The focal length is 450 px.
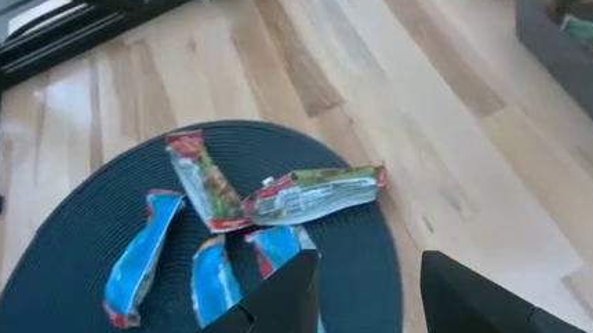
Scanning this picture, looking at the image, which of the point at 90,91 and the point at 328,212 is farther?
the point at 90,91

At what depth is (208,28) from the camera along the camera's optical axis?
58.1 cm

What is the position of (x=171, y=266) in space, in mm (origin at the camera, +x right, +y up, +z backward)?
(-108, -88, -396)

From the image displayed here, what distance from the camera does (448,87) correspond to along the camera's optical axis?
41.4 cm

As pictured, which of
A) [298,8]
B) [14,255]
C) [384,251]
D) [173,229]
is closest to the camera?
[384,251]

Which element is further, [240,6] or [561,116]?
[240,6]

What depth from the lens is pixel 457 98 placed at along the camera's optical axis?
0.403m

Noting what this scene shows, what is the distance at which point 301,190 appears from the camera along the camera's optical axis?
1.203 ft

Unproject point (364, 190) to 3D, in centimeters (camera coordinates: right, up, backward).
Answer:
(5.5, -1.9, -35.3)

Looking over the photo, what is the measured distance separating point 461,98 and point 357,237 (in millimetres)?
163

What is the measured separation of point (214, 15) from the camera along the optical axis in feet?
1.946

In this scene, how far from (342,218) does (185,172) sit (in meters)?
0.159

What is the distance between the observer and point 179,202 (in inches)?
16.43

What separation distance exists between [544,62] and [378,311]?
10.41 inches

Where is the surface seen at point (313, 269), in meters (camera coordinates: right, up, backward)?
(0.004, -0.022, -0.094)

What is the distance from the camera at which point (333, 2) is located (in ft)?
1.757

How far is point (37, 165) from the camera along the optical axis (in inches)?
21.04

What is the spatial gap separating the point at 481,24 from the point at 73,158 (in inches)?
18.21

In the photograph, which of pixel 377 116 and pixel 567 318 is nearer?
pixel 567 318

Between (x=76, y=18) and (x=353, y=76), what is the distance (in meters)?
0.424

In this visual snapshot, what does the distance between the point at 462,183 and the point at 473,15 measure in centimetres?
20.1

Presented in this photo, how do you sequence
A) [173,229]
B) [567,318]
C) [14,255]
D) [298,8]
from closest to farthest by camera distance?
[567,318] → [173,229] → [14,255] → [298,8]

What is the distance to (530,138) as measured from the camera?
14.10 inches
